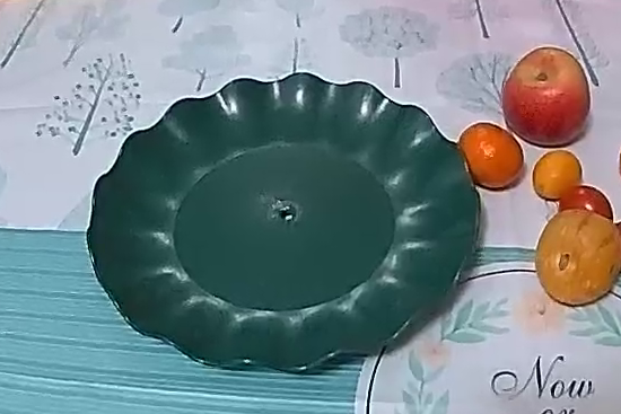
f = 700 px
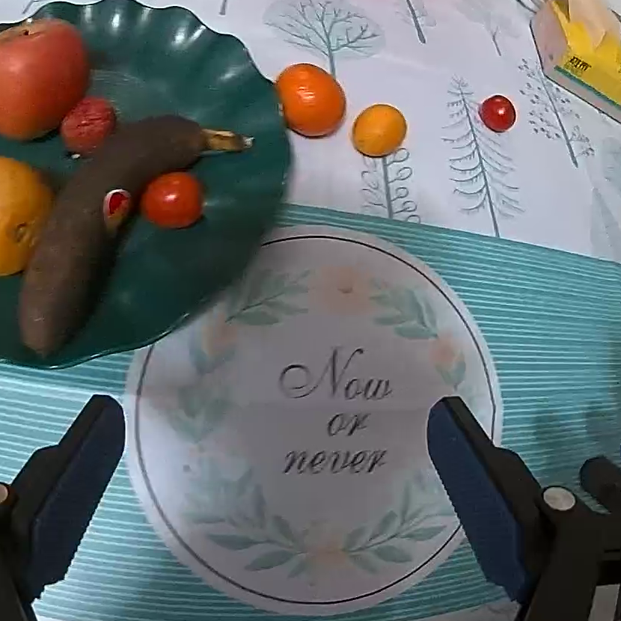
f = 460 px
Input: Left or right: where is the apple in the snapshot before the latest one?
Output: right
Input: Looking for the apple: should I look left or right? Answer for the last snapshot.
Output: left
